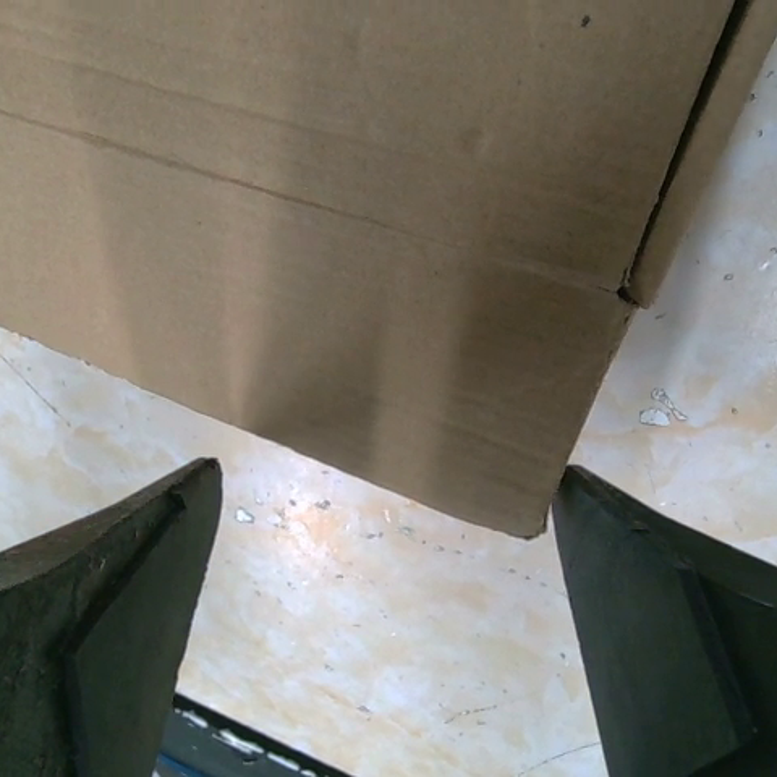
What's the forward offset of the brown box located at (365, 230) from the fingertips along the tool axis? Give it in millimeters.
15mm
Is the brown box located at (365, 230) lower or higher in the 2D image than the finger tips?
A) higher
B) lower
A
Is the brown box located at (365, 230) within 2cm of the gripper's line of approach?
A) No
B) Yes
A
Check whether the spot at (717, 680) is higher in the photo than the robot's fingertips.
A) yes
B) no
B
